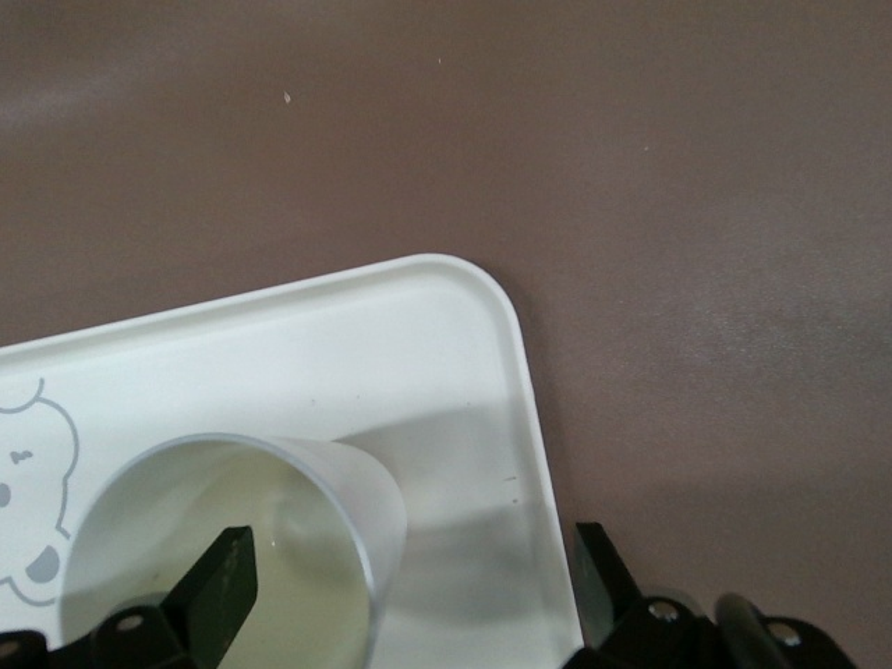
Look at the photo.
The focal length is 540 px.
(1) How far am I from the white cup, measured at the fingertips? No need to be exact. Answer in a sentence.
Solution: It's 57 millimeters.
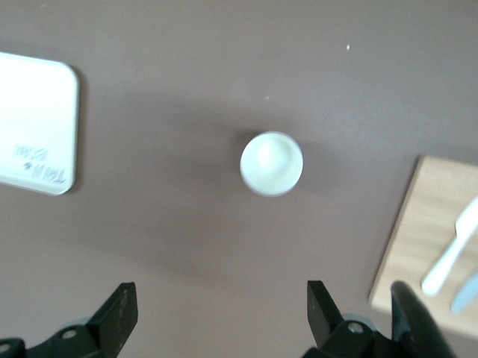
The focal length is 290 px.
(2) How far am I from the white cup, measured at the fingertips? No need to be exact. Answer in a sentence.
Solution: It's 236 millimeters.
